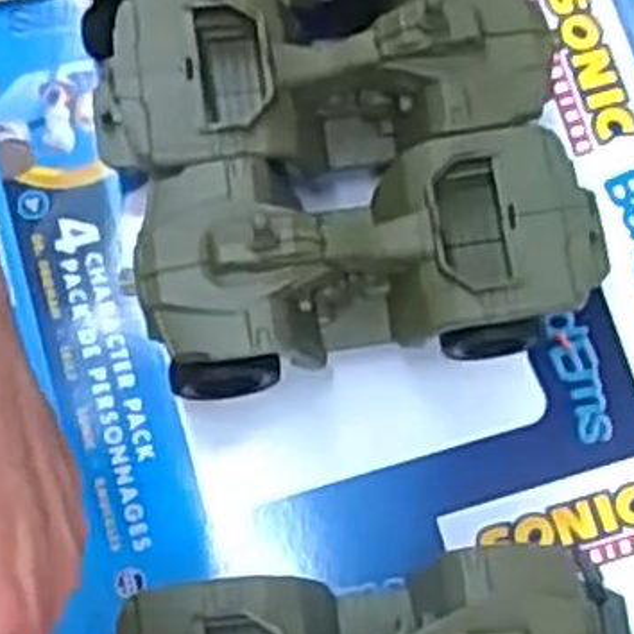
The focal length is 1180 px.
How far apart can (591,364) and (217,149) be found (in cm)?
18.5

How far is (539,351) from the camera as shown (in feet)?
1.65

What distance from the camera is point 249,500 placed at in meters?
0.50

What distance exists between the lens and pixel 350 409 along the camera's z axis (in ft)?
1.66

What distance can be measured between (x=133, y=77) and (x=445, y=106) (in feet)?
0.41

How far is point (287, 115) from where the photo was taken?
487 millimetres

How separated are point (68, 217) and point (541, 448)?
0.760ft

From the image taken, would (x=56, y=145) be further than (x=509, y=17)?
Yes

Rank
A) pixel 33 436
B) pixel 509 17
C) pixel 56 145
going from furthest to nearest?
pixel 56 145 > pixel 509 17 > pixel 33 436

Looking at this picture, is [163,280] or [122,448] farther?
[122,448]

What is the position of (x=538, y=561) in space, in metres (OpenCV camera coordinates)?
(0.081, 0.089, 0.421)

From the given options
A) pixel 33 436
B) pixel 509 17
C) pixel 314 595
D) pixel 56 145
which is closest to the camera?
pixel 33 436

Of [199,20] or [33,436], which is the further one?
[199,20]

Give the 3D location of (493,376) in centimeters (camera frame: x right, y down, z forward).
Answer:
(7.7, 2.6, 50.7)

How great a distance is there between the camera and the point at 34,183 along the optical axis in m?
0.54

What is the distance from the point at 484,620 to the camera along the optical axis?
408 millimetres

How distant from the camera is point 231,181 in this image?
18.40 inches

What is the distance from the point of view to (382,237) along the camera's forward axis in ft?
1.52

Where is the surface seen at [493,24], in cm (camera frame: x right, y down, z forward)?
(7.2, -11.9, 48.1)

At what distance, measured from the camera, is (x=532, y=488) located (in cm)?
49.2

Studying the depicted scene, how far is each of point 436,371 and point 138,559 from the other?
14.8 centimetres

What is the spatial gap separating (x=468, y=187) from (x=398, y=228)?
0.04 metres

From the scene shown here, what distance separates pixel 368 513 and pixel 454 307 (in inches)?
4.03
